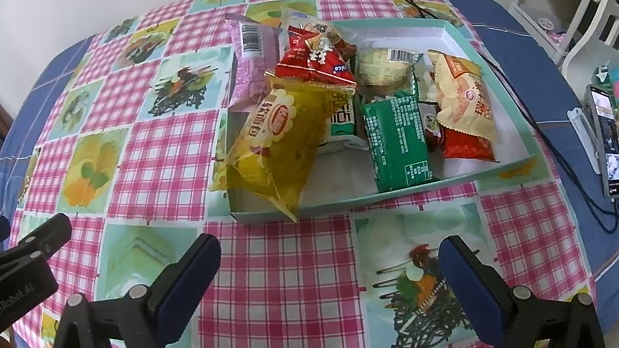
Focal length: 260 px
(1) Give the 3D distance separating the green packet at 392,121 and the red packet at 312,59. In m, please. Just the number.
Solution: 0.089
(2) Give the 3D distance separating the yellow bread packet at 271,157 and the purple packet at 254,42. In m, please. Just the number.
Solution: 0.128
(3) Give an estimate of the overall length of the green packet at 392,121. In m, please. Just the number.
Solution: 0.069
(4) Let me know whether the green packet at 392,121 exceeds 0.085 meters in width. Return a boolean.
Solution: false
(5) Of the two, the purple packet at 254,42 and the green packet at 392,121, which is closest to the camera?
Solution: green packet
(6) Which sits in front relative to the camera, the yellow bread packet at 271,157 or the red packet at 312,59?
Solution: yellow bread packet
